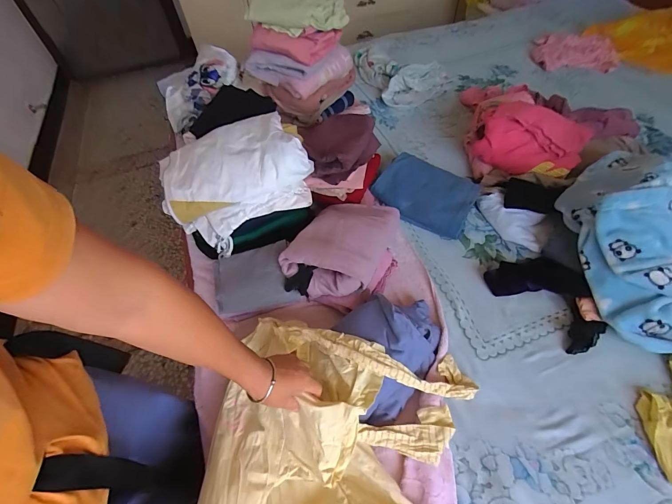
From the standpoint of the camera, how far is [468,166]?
1.050 metres

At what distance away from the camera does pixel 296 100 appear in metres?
1.044

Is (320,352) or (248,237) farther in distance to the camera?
(248,237)

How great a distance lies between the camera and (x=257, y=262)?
2.503 feet

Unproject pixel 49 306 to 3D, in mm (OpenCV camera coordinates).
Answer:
(-222, 42, 254)

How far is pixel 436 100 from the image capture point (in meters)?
1.302

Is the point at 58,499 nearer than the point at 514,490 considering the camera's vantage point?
Yes

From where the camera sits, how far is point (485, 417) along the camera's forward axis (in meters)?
0.617

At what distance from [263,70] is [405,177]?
1.989ft

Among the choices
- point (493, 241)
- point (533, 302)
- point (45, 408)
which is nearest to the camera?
point (45, 408)

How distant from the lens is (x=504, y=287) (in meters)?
0.776

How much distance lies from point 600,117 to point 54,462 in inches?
52.15

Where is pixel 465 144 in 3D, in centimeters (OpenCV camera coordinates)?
(42.4, -35.2, 107.2)

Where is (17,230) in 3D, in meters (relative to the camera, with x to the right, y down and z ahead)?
(-0.202, -0.014, 0.208)

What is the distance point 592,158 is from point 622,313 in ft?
1.400

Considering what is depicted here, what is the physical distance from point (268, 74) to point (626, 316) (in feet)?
3.819

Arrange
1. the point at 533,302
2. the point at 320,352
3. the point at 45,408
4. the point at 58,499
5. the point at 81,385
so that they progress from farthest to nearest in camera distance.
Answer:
the point at 533,302 > the point at 320,352 > the point at 81,385 > the point at 45,408 > the point at 58,499

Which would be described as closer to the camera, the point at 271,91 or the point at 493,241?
the point at 493,241

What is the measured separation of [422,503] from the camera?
53.5 cm

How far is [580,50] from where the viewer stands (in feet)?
4.619

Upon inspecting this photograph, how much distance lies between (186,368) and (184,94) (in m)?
0.989

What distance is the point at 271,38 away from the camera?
100.1 centimetres

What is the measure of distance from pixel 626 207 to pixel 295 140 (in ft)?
2.316
